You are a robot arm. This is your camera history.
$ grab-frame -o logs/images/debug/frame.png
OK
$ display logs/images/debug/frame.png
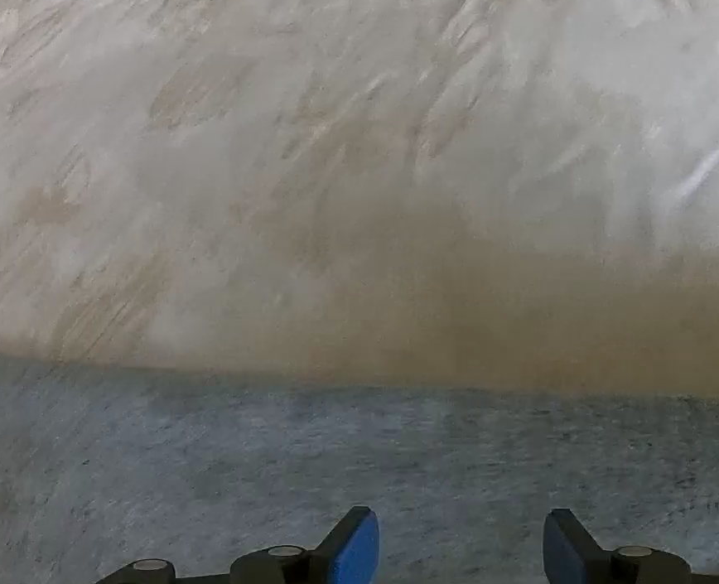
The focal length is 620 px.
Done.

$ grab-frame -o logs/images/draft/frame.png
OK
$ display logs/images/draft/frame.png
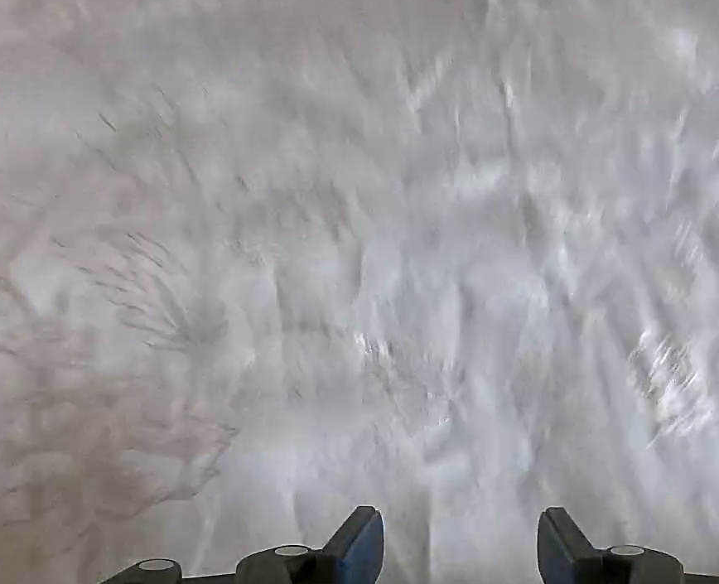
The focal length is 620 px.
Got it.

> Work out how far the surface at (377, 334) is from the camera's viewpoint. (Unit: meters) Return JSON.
{"result_m": 0.23}
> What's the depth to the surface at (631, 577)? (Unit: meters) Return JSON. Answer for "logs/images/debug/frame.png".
{"result_m": 0.09}
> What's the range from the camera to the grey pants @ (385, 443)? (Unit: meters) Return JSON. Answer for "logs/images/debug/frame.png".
{"result_m": 0.22}
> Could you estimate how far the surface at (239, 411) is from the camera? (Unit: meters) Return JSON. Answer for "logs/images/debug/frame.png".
{"result_m": 0.23}
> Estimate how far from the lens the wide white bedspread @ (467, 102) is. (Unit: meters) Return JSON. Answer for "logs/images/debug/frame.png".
{"result_m": 0.28}
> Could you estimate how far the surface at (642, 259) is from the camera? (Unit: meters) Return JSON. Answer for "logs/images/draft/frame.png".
{"result_m": 0.28}
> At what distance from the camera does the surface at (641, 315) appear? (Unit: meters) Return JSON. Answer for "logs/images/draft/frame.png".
{"result_m": 0.26}
